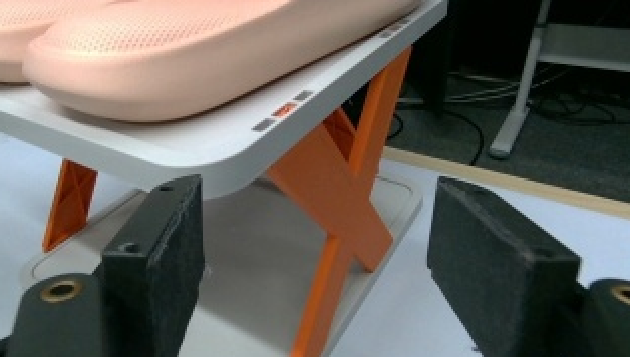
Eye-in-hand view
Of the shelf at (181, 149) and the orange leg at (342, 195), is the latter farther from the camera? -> Yep.
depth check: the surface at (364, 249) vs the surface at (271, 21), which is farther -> The surface at (364, 249).
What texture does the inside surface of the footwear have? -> Small raised dots
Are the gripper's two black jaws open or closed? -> Open
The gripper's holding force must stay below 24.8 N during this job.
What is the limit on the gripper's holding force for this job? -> The holding force must stay below 24.8 N.
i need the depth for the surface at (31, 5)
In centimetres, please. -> 19.9 cm.
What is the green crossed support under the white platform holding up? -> The crossed support is orange, not green, and it holds up the white platform with the footwear on it.
